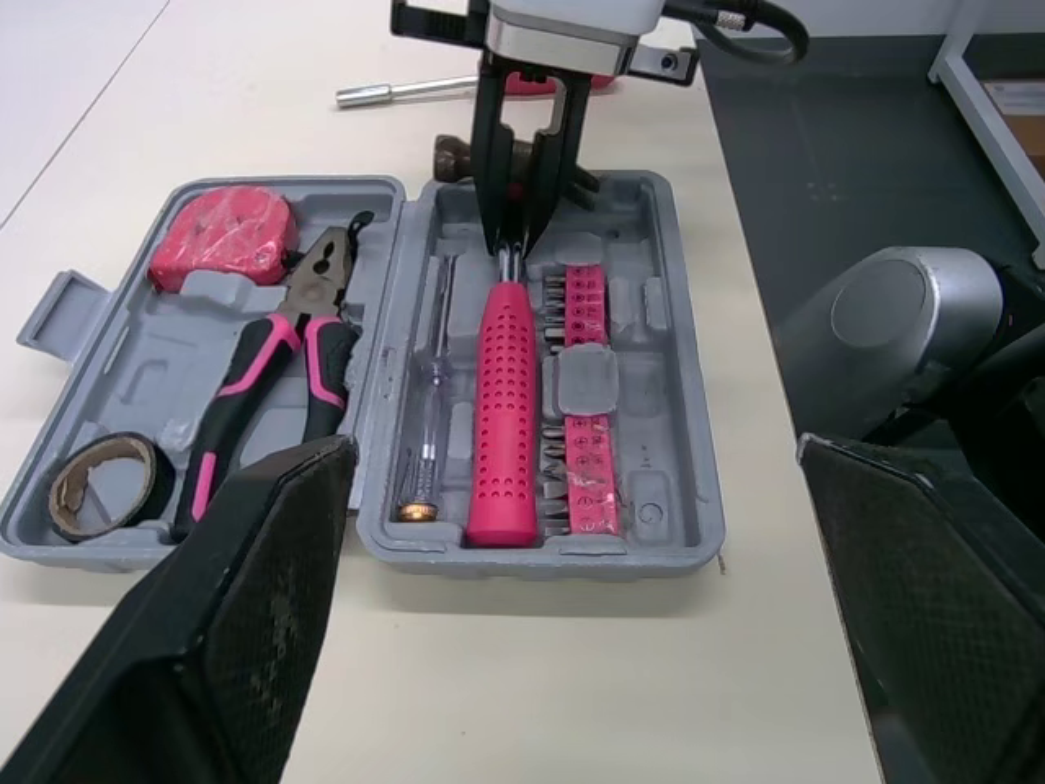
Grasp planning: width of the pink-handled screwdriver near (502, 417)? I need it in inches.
I'd say 0.9 in.
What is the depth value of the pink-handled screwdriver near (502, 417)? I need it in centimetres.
Around 23.4 cm.
